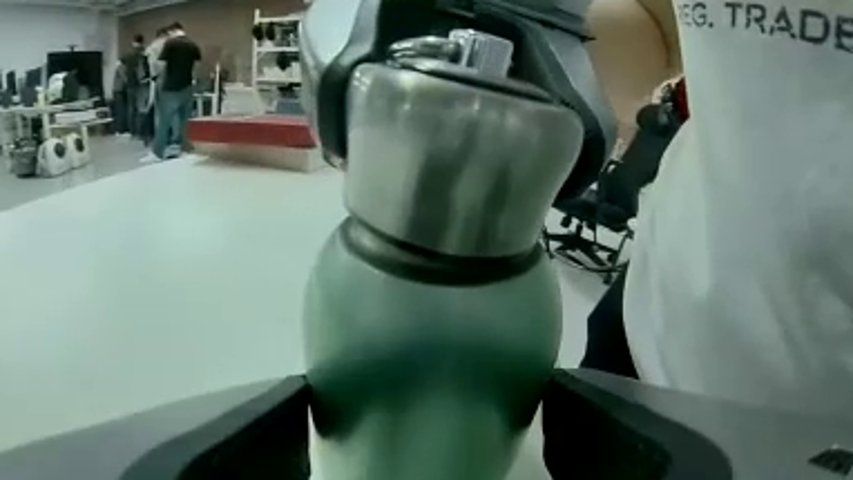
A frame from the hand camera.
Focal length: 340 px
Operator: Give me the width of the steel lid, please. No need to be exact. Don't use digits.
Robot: Five centimetres.
